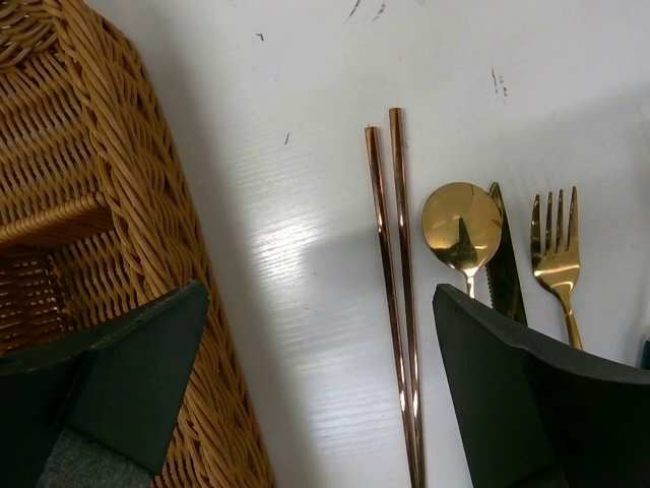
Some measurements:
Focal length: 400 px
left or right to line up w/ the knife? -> right
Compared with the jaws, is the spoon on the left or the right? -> right
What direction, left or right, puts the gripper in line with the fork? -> right
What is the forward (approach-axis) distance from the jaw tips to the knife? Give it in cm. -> 3.8 cm
